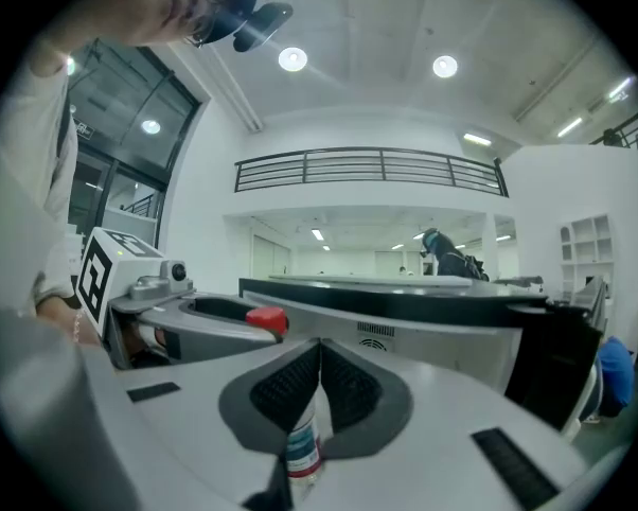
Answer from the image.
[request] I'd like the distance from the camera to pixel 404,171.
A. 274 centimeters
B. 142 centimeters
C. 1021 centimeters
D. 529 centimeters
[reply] A.
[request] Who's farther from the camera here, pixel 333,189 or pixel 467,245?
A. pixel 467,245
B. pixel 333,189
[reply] A.
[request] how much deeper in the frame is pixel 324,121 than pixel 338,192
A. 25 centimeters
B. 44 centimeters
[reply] B.
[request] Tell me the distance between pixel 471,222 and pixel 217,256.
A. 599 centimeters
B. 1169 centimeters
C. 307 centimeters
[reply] A.
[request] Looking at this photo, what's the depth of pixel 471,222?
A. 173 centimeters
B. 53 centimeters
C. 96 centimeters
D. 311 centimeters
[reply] D.
